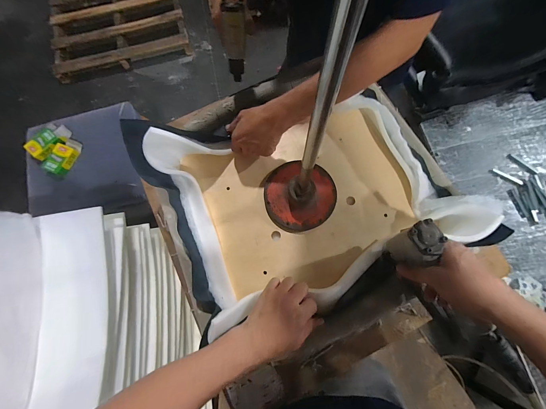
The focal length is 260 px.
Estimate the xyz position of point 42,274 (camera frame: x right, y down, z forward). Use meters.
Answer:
(-0.562, 0.171, 0.635)

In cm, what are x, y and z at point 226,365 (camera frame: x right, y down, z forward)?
(-6.4, 22.2, 36.0)

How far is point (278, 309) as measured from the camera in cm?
41.7

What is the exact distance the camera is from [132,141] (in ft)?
1.589

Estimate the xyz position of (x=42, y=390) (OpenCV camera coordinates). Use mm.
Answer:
(-502, 404, 567)

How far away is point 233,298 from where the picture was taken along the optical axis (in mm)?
499

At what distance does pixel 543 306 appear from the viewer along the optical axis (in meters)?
0.782

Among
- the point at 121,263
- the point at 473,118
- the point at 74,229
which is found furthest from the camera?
the point at 473,118

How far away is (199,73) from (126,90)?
55.2cm

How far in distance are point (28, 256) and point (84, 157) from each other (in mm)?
508

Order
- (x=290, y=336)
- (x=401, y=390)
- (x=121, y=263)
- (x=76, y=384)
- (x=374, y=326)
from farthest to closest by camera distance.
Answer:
(x=401, y=390) → (x=121, y=263) → (x=76, y=384) → (x=374, y=326) → (x=290, y=336)

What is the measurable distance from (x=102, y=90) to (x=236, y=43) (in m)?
1.899

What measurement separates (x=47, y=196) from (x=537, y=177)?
5.610 ft

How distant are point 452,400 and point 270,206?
129.8cm

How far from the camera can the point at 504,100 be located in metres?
0.960

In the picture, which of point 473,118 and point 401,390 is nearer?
point 473,118

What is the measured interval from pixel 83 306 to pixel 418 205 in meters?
0.797

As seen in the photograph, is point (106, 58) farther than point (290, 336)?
Yes

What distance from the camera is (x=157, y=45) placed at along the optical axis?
75.78 inches

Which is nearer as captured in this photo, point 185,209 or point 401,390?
point 185,209

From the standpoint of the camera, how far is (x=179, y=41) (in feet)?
6.278

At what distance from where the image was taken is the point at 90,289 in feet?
2.126

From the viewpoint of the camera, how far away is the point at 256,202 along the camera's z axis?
54.4 cm
